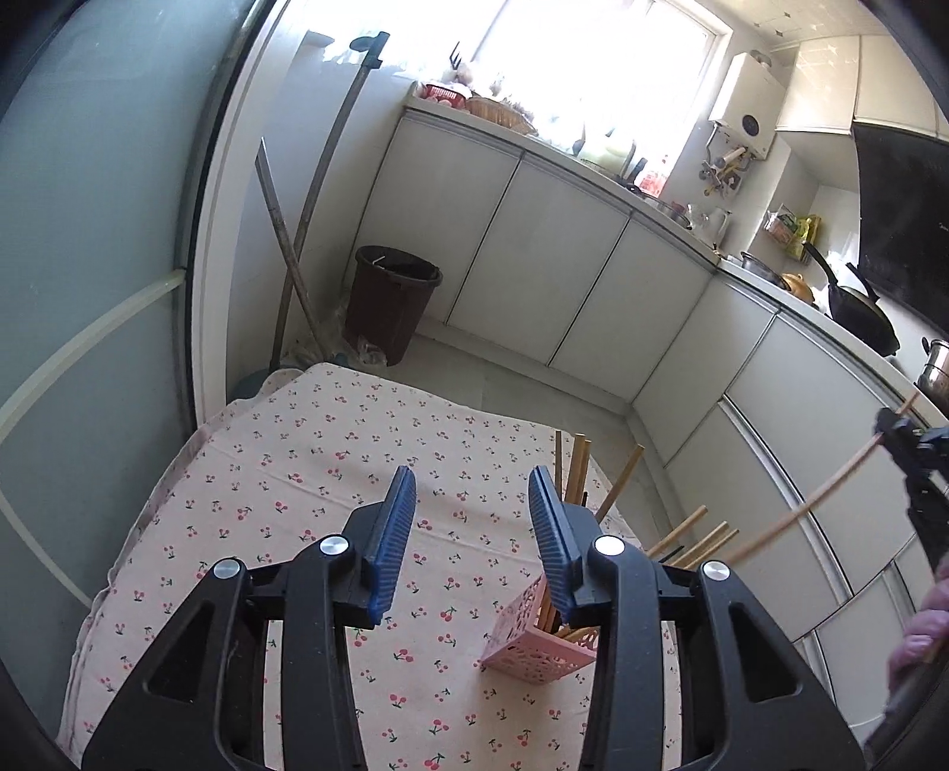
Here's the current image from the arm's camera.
Judging by the image, how wide do you think the dark waste bin is? (Unit: mm) Just the number.
=> 217
Which one is farther, camera-wise: the cherry-print tablecloth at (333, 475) or the pink lattice holder?
=> cherry-print tablecloth
